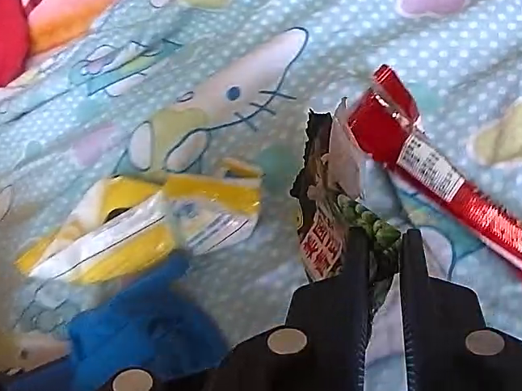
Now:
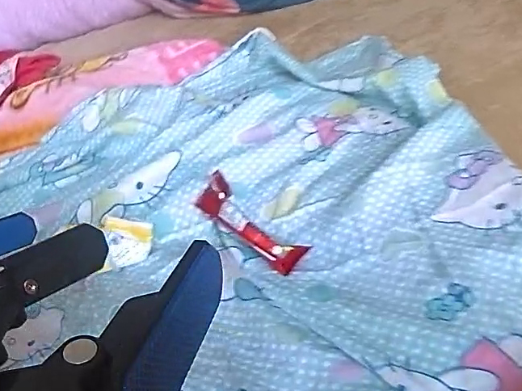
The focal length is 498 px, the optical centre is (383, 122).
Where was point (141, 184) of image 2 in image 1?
[238, 91]
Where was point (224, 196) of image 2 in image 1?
[407, 121]
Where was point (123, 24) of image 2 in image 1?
out of view
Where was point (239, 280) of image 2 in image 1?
hidden
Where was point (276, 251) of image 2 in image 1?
out of view
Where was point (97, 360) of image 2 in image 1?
on the gripper
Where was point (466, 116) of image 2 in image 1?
out of view
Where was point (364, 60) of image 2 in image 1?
out of view
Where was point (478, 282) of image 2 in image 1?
out of view
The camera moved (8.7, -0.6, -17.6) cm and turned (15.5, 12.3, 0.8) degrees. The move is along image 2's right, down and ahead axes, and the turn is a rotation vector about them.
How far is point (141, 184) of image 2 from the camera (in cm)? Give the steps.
Same point in image 1: (238, 91)
Lens distortion: too large to triangulate
Depth ≈ 38.6 cm
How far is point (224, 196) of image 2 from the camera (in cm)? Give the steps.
Same point in image 1: (407, 121)
Lens distortion: too large to triangulate
Depth ≈ 34.8 cm
